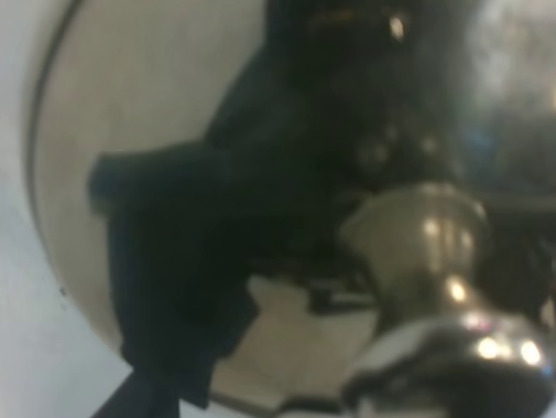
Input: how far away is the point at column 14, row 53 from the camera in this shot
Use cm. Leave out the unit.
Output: 16.0
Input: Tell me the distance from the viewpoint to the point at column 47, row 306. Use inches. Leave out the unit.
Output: 7.6
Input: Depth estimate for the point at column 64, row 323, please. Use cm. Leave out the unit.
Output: 19.6
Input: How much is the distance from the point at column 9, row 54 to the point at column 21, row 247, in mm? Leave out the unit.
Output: 54
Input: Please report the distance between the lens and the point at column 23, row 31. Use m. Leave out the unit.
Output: 0.157
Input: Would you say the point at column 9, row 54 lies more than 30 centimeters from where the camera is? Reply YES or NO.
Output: NO
